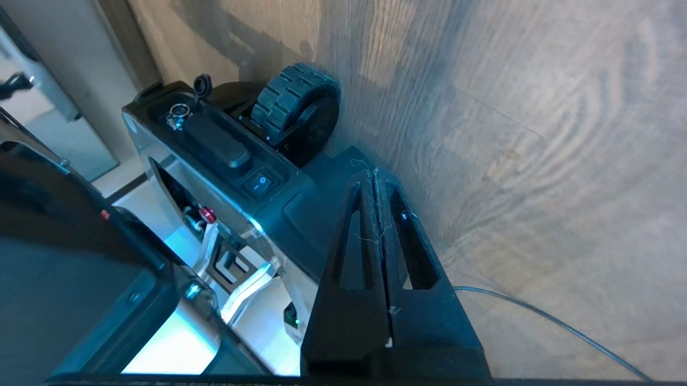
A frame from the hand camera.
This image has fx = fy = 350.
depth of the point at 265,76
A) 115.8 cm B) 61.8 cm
B
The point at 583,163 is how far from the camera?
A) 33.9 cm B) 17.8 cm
A
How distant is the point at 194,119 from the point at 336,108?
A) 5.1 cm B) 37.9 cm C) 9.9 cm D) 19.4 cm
D
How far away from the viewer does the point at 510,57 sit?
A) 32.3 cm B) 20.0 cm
A
